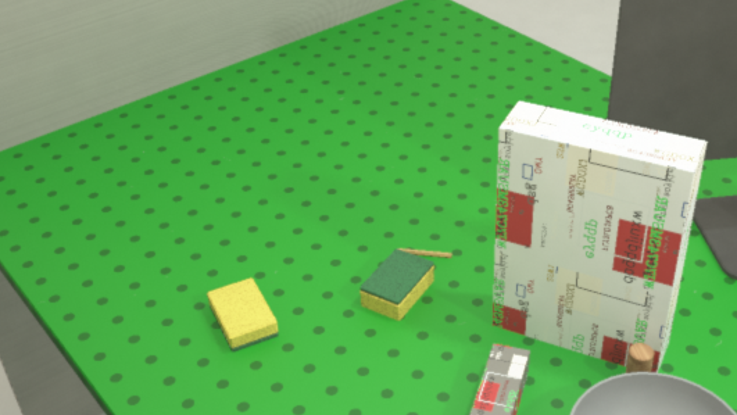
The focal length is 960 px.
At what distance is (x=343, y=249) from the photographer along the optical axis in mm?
1289

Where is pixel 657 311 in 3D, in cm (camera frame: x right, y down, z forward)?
(31.2, 11.3, 102.2)

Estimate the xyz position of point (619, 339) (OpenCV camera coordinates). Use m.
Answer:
(0.284, 0.149, 1.070)

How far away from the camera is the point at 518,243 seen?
106.2cm

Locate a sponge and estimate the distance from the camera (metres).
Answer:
(397, 283), 1.178 metres

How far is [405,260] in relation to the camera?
47.75 inches

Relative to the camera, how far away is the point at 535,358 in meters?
1.11

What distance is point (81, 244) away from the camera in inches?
52.24

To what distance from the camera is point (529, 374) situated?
1090mm

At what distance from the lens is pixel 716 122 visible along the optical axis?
1.14 m

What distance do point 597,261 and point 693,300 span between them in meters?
0.22

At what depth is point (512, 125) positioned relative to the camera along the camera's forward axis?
987 mm
